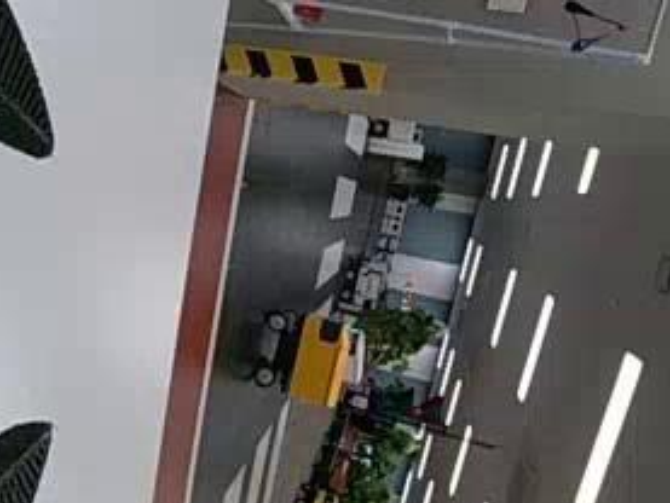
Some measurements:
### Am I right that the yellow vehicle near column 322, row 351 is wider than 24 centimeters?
yep

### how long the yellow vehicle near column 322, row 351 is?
approx. 69 centimeters

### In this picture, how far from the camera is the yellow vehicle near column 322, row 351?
approx. 436 centimeters

